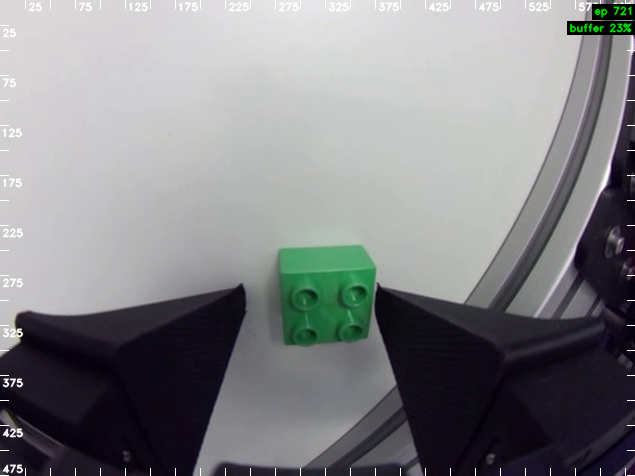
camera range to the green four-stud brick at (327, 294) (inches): 3.9
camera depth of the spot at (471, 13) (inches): 3.4
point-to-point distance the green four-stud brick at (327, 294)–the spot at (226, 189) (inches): 2.0
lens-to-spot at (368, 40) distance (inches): 3.4
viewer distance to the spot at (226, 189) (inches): 4.0
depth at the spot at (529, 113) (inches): 4.1
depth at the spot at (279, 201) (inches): 4.1
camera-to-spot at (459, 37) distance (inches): 3.5
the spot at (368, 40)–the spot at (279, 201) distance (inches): 2.6
